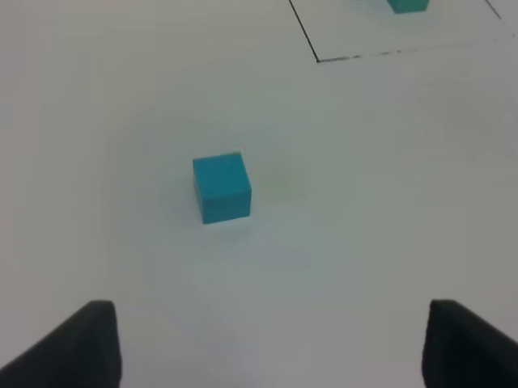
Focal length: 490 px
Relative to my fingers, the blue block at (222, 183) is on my left.
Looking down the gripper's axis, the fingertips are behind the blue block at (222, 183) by 9.5 inches.
